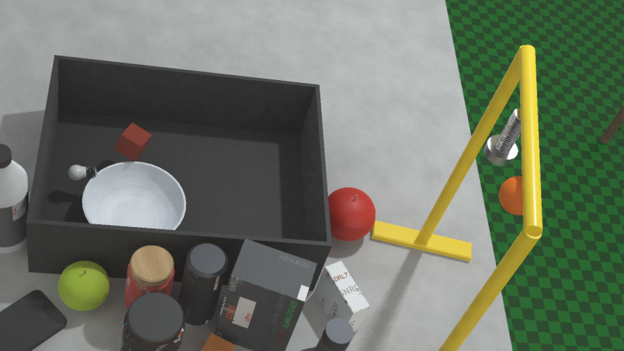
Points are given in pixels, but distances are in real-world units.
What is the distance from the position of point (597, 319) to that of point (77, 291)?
1.611 metres

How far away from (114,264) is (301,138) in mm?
396

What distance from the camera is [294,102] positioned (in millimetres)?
1435

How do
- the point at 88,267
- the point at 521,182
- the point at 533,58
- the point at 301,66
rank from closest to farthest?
the point at 521,182 → the point at 533,58 → the point at 88,267 → the point at 301,66

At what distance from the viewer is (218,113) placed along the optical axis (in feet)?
4.745

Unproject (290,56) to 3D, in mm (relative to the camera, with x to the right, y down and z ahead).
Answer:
(-39, -212, 1614)

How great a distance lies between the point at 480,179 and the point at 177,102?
137.0 centimetres

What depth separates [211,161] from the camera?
4.680 ft

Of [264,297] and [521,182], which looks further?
[264,297]

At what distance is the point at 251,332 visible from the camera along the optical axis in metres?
1.210

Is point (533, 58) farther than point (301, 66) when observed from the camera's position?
No

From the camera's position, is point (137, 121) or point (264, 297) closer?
point (264, 297)

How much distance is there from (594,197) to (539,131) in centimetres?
26.7

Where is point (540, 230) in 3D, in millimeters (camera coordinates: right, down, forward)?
(232, 55, 920)

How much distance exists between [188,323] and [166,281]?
0.302 feet

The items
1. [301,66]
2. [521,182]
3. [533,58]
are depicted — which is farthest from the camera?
[301,66]

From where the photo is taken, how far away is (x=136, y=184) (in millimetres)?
1351

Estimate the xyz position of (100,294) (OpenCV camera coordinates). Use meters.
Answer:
(-0.279, 0.157, 1.197)

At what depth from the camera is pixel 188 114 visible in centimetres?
144.5

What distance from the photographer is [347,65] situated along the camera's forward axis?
5.347 ft

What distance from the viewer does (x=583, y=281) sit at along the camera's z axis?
245.0 centimetres

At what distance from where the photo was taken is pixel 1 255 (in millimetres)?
1252

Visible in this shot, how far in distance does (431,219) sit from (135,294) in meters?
0.454
